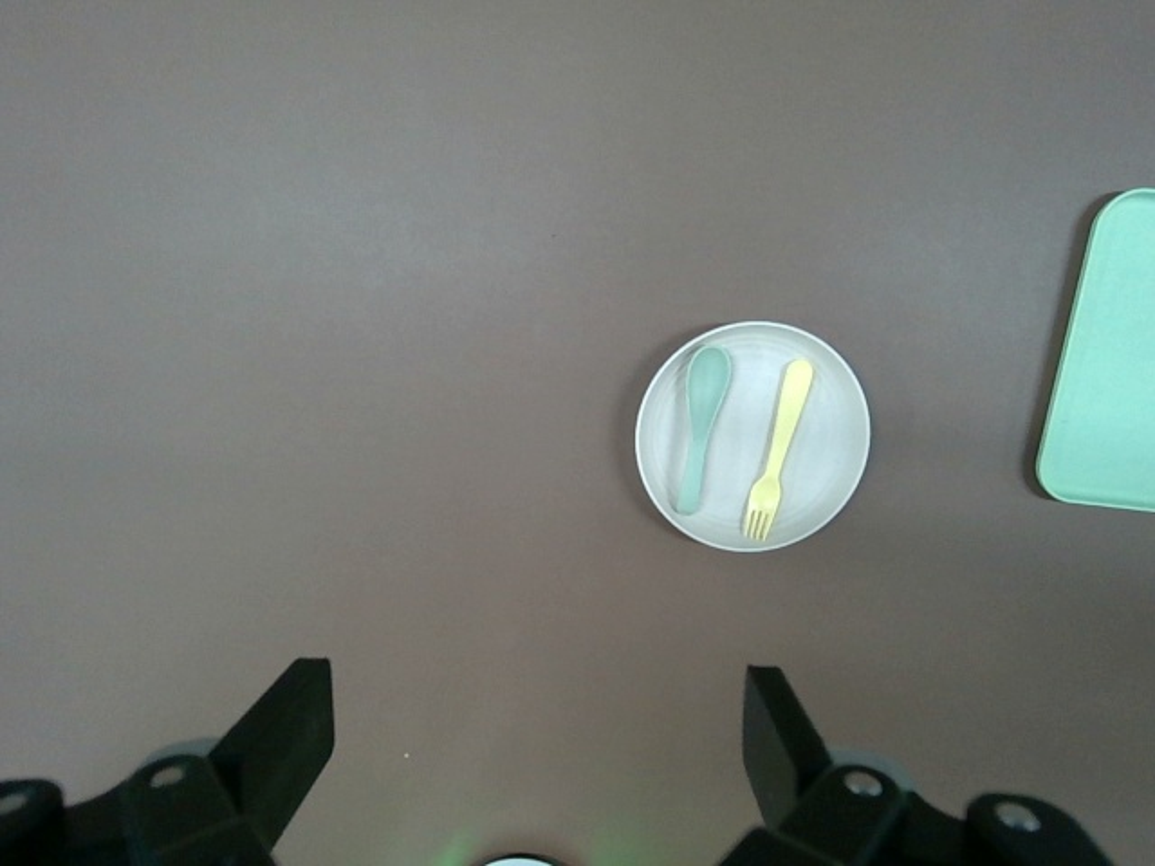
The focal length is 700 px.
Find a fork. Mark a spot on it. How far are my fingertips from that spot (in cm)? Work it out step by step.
Where the fingertips would meet: pixel (539, 705), depth ≈ 16.4 cm
Fork: pixel (764, 500), depth ≈ 61.9 cm
Forward = object depth − fingertip depth = 61.9 − 16.4 = 45.5 cm
Right of the fingertips ≈ 17.0 cm
Down from the fingertips ≈ -0.9 cm
Straight-line distance = √(forward² + right² + down²) = √(45.5² + 17.0² + (-0.9)²) = 48.6 cm
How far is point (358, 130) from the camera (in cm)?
57.9
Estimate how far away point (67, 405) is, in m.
0.62
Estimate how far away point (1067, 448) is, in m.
0.61
